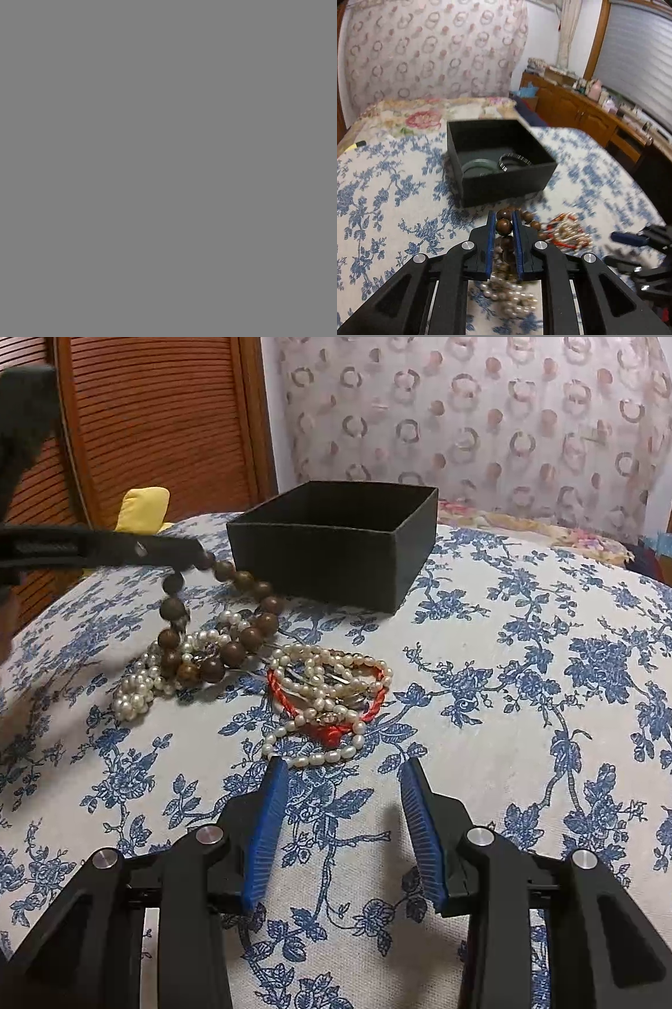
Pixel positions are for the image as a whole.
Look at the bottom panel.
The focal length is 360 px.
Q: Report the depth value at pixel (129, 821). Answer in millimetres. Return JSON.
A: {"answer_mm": 131}
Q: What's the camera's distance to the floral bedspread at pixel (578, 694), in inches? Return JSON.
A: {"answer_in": 6.4}
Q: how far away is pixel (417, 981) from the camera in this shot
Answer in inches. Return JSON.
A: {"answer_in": 3.2}
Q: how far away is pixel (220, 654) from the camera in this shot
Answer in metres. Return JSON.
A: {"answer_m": 0.183}
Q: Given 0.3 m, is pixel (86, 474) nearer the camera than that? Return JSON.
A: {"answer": false}
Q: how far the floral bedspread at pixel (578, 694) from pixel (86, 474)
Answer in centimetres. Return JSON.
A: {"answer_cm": 102.5}
